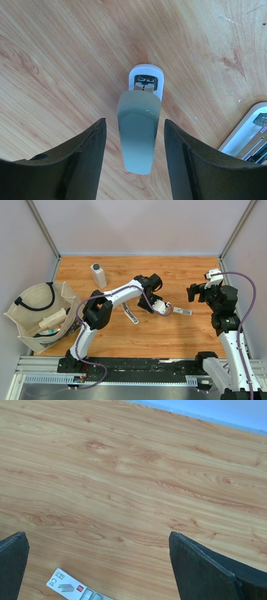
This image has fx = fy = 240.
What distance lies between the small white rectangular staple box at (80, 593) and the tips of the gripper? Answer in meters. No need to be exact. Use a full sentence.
Distance from the claw tips to the small white rectangular staple box at (80, 593) is estimated at 0.23m.

